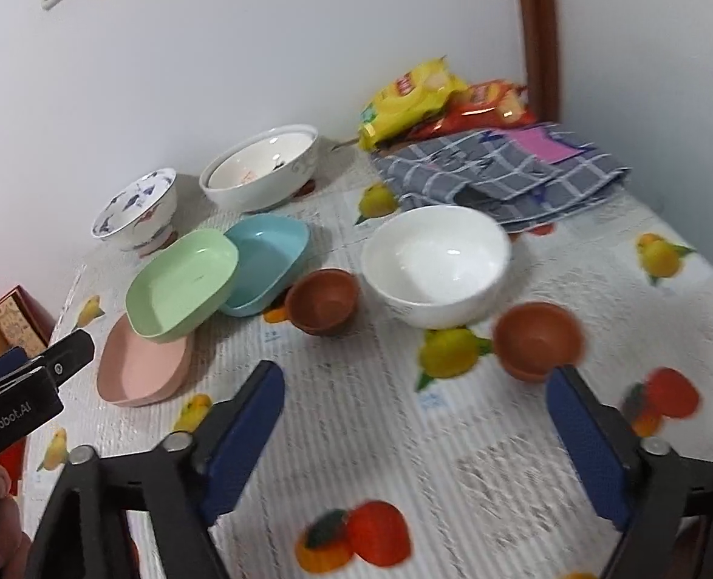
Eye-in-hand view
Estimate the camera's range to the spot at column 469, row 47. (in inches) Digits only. 22.0
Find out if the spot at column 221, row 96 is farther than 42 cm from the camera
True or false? true
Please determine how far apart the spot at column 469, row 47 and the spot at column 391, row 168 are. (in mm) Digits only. 359
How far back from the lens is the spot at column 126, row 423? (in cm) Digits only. 33.3
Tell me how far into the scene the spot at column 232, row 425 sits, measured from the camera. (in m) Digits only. 0.087
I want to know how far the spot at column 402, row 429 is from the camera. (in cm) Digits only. 26.6
